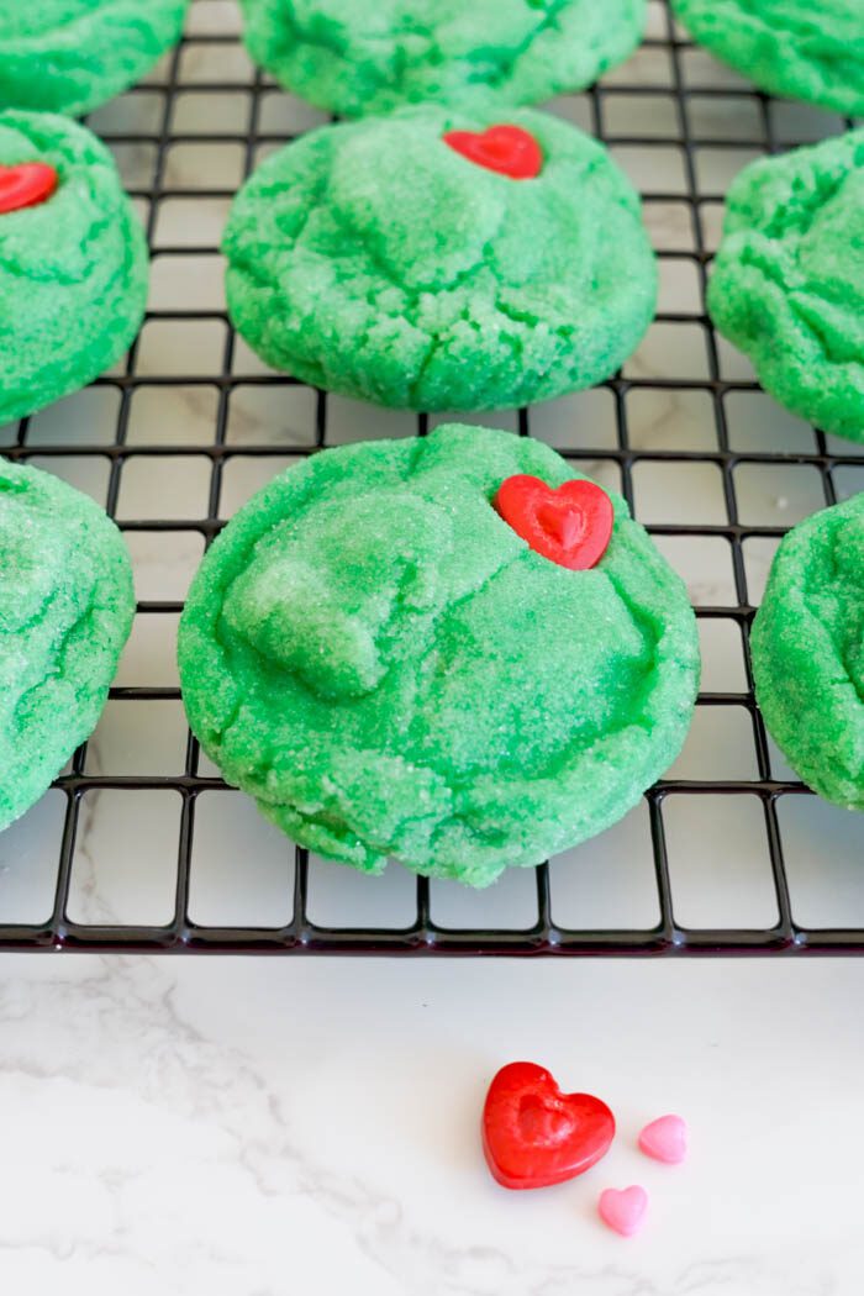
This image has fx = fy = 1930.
(1) what depth is the green sugar cookie seen at (431, 658) at
(1) 24.1 centimetres (2) 49.0 centimetres
Solution: (1) 24.1 centimetres
(2) Am I right that the green sugar cookie seen at (431, 658) is wider than 10 centimetres?
(1) No (2) Yes
Solution: (1) No
(3) How wide should I open the fingers to get around the red heart candy seen at (541, 1129)? Report lengths in cm.
Solution: 1.6 centimetres
(4) How far away does the red heart candy seen at (541, 1129) sit from the point where this was shot?
(1) 81.0 centimetres (2) 43.9 centimetres (3) 23.8 centimetres (4) 12.9 centimetres
Solution: (3) 23.8 centimetres
